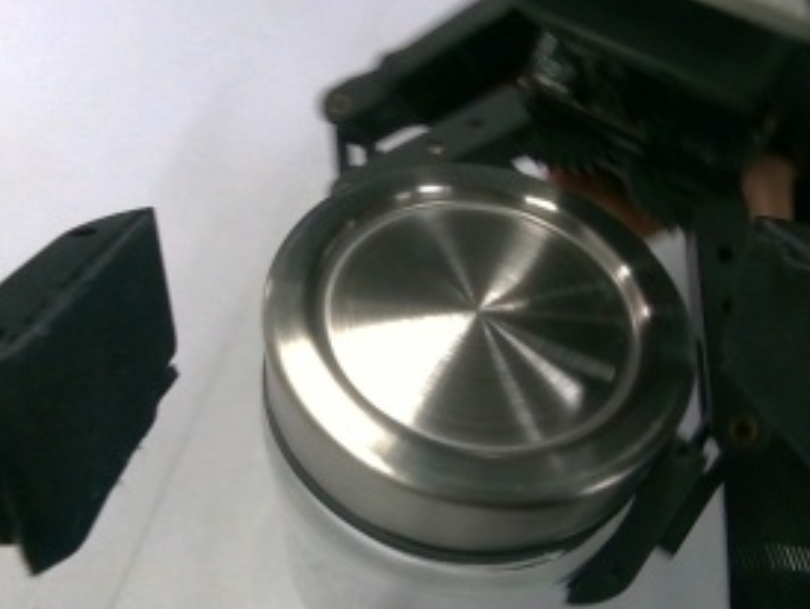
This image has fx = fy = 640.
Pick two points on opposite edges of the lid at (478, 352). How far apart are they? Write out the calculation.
True size ~ 7.2 cm
Edge pixels: (478, 167), (478, 554)
Size in pixels = 554 - 167 = 387 px
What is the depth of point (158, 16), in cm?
36.5
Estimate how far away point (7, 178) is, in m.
0.290
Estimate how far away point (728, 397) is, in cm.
13.0
